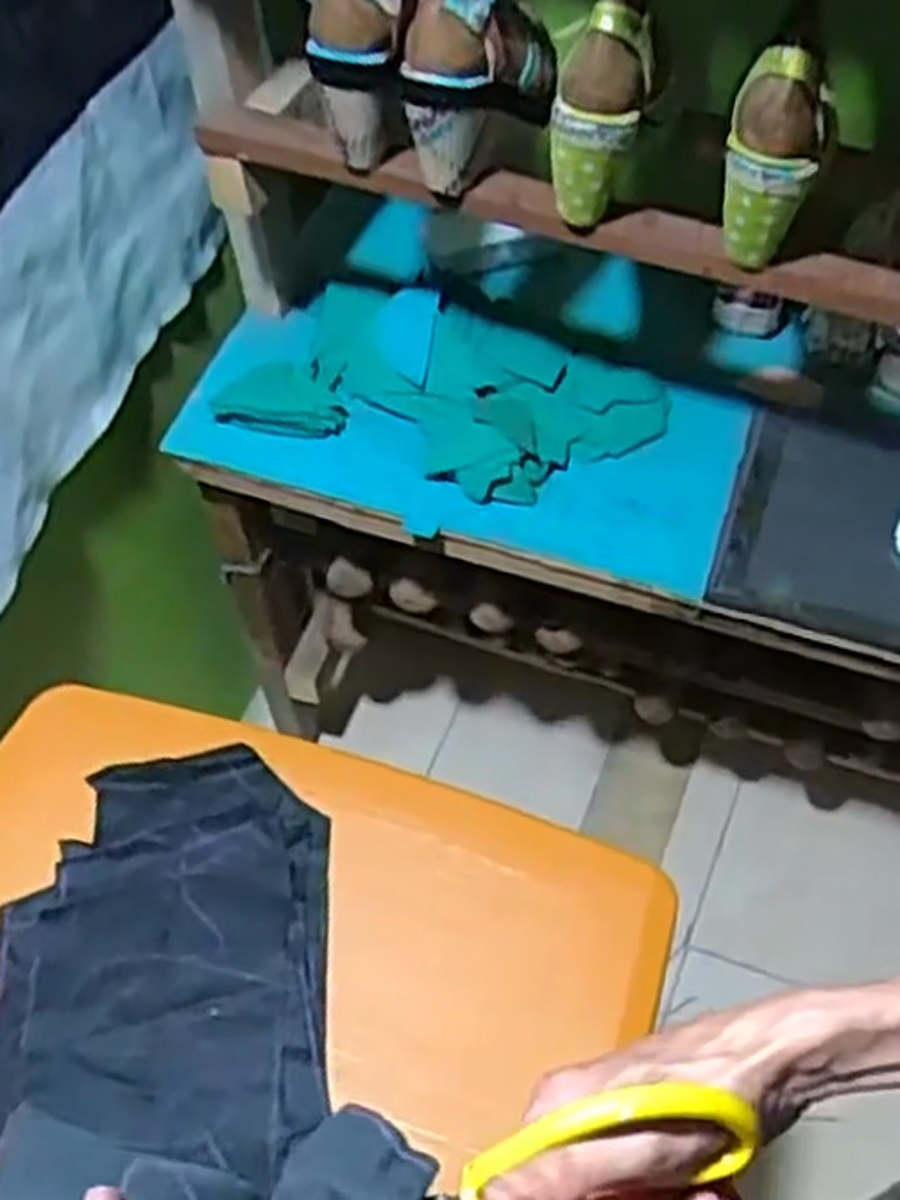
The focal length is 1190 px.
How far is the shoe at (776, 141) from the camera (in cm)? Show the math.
Edge pixels: (794, 42), (756, 270)
Real size across the view ≈ 16.3 cm
Apparent size = sqrt((794 - 756)^2 + (270 - 42)^2) = 231 px
Distance from the camera = focal length * real size / apparent size = 1190 * 16.3 / 231 = 84.0 cm
